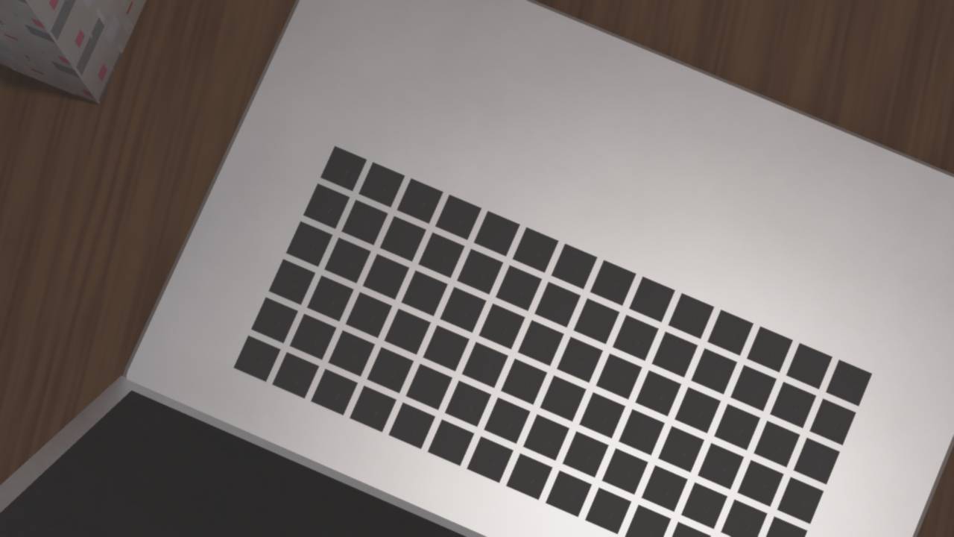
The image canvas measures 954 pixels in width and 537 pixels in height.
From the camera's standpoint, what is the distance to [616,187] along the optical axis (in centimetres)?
110.0

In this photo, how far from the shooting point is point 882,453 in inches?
42.37

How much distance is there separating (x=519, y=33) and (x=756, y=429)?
0.692 ft

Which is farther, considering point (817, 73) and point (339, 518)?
point (817, 73)

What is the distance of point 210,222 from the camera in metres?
1.10

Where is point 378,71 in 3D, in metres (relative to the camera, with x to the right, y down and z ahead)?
(-0.045, -0.090, 1.112)

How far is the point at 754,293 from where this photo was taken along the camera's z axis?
1090 millimetres

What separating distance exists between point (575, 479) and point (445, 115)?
0.18 meters

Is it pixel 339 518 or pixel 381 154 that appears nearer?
pixel 339 518

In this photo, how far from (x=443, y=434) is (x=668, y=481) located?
10.2cm

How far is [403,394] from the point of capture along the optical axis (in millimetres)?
1085

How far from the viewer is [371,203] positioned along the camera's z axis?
3.613ft

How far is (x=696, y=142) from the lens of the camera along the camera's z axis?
3.620ft

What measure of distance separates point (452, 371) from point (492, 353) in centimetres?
2.0

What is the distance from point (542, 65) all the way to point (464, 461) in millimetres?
185

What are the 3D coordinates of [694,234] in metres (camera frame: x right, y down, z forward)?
(0.098, -0.015, 1.096)

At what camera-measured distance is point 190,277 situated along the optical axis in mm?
1097

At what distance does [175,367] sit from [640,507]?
0.712ft

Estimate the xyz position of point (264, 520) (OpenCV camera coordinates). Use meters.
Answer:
(-0.089, 0.105, 1.012)

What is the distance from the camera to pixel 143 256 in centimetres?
111.1
